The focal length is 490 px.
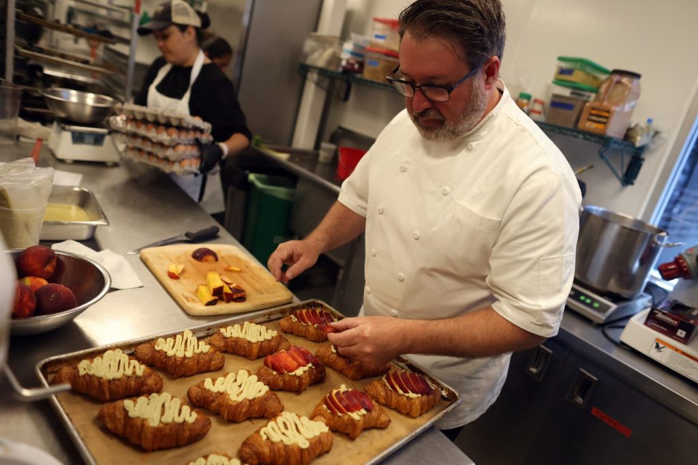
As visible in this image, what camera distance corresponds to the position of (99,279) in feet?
4.40

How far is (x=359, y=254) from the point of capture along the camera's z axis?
10.2 feet

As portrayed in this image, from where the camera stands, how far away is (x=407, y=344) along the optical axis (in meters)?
1.30

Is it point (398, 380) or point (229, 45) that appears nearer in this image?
point (398, 380)

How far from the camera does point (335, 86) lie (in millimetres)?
4430

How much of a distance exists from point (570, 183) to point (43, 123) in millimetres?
3181

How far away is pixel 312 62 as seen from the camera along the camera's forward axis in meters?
4.16

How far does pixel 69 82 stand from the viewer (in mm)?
3322

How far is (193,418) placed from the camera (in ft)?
3.32

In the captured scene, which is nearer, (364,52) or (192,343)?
(192,343)

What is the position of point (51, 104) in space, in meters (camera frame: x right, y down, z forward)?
(-1.55, -0.67, 2.55)

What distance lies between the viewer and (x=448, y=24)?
4.06ft

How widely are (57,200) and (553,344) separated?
220 centimetres

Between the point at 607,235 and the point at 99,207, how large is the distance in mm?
2135

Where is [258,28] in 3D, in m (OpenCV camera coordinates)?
(-0.74, -1.67, 4.01)

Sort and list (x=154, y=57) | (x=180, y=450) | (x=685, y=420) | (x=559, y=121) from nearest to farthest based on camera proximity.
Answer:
1. (x=180, y=450)
2. (x=685, y=420)
3. (x=559, y=121)
4. (x=154, y=57)

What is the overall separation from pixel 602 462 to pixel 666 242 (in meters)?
1.03

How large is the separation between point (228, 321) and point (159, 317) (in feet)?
0.72

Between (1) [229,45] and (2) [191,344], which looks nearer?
(2) [191,344]

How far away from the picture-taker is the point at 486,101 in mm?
1423

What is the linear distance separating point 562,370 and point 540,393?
168 millimetres

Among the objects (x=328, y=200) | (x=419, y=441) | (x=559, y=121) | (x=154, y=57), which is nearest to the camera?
(x=419, y=441)

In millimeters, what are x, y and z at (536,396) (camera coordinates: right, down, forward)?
(852, 744, 2221)
